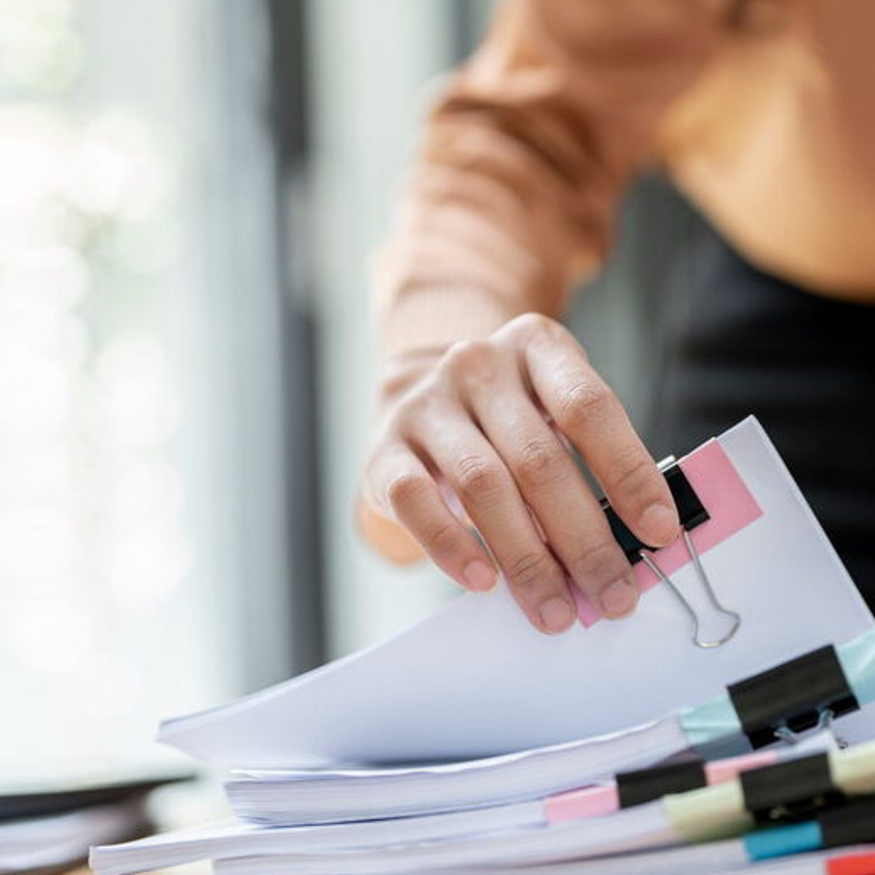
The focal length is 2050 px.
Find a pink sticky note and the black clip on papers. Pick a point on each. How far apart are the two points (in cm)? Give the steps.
Pink sticky note: pixel (709, 532), depth ≈ 61.2 cm
Black clip on papers: pixel (687, 523), depth ≈ 61.3 cm
Gap in the image plane ≈ 0.7 cm
Depth gap = 61.3 - 61.2 = 0.1 cm
Distance = √(gap in the image plane² + depth gap²) = √(0.7² + 0.1²) = 0.7 cm
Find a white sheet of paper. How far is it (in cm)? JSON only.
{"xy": [559, 676], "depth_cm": 62.0}
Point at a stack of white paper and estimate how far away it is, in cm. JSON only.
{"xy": [606, 745], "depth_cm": 57.4}
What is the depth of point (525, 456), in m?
0.635
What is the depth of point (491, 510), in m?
0.635
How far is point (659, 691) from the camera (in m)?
0.621
